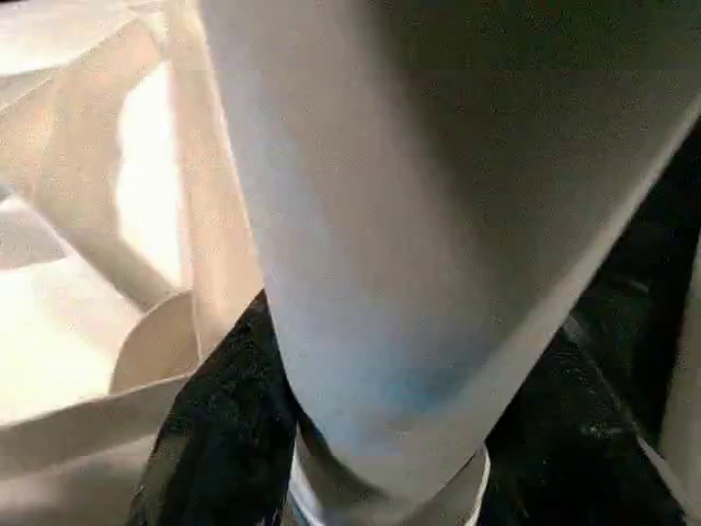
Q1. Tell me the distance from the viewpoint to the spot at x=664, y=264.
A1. The depth is 0.219 metres.

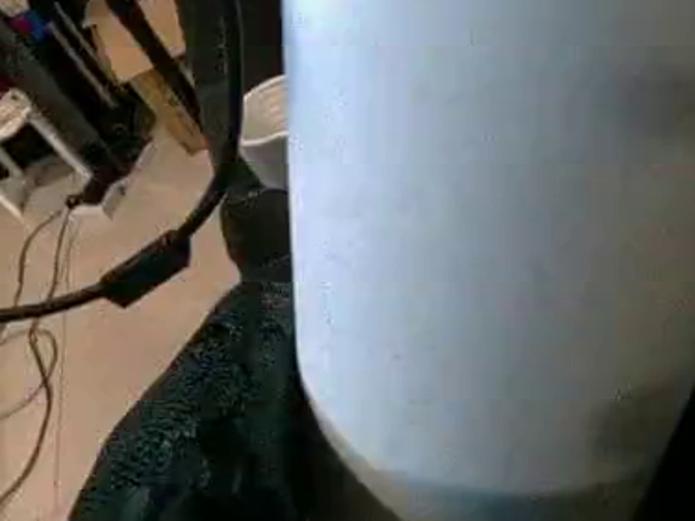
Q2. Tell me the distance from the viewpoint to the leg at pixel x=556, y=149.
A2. The depth is 0.049 metres.

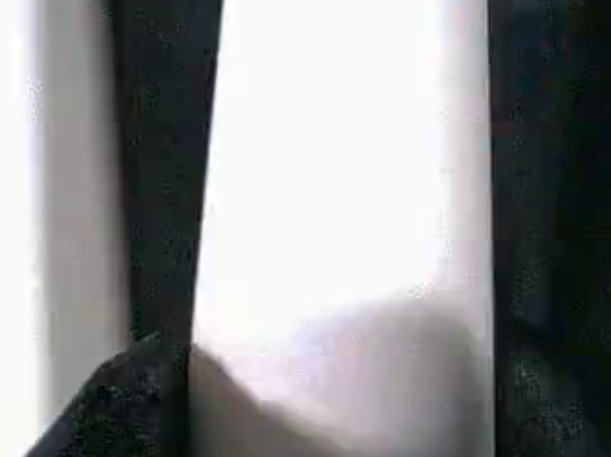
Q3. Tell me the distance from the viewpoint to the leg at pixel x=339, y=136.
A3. The depth is 0.093 metres.

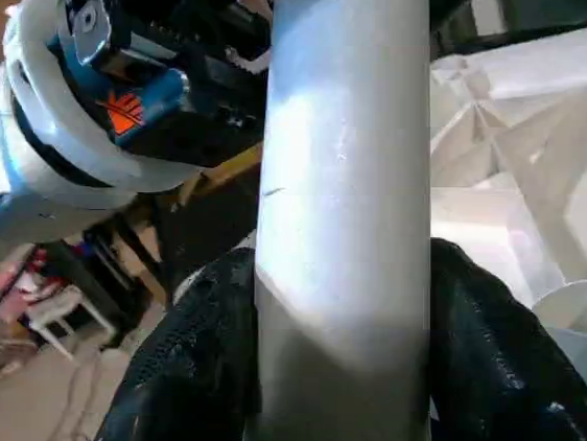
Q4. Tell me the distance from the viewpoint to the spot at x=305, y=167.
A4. The depth is 0.090 metres.

